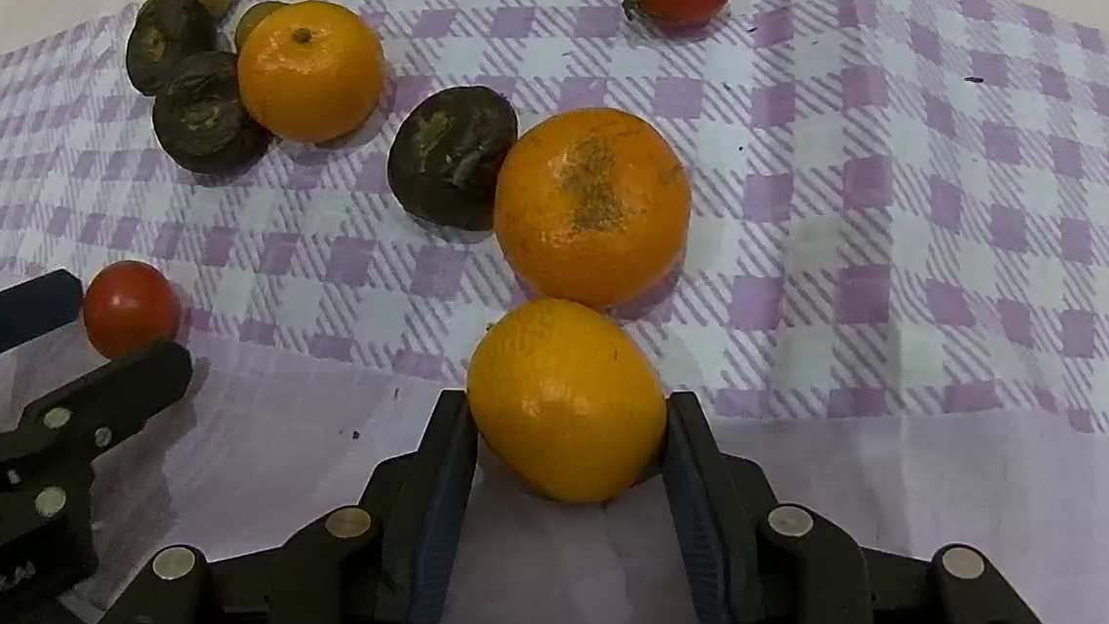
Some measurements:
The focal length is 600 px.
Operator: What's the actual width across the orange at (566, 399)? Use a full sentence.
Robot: The orange at (566, 399) is roughly 4 centimeters across.
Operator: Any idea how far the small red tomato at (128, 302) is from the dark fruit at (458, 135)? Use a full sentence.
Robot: The estimated distance from the dark fruit at (458, 135) to the small red tomato at (128, 302) is 11 centimeters.
